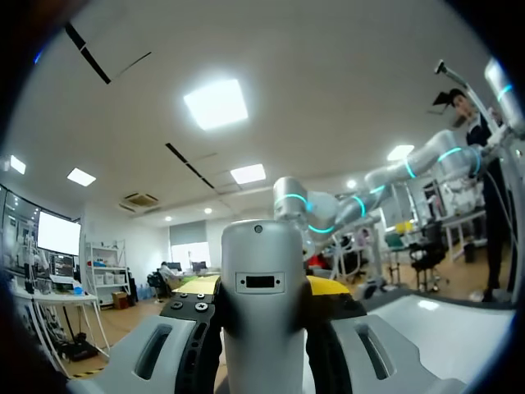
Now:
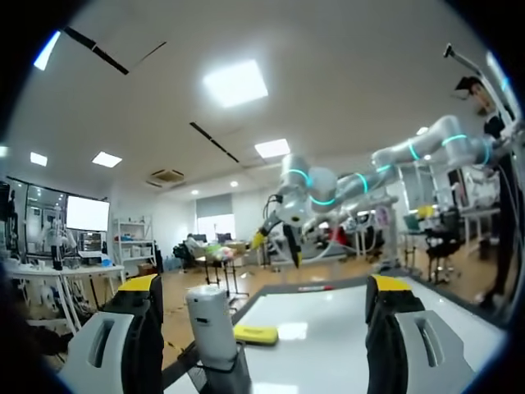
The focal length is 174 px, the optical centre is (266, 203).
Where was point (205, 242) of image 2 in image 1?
[180, 271]
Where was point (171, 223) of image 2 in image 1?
[144, 250]
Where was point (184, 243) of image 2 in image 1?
[159, 271]
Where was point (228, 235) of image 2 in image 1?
[203, 263]
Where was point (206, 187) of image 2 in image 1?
[180, 213]
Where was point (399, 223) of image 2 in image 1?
[381, 242]
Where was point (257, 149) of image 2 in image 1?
[232, 175]
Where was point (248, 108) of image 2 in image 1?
[226, 131]
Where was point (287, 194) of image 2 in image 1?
[288, 222]
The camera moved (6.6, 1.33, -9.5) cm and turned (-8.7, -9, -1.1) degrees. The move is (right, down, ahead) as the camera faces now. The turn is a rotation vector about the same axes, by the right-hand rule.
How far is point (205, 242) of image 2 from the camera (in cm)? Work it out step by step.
In image 1: (180, 271)
Lens distortion: too large to triangulate
Depth ≈ 523.3 cm
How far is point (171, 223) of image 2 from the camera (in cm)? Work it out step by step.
In image 1: (144, 250)
Lens distortion: too large to triangulate
Depth ≈ 481.0 cm
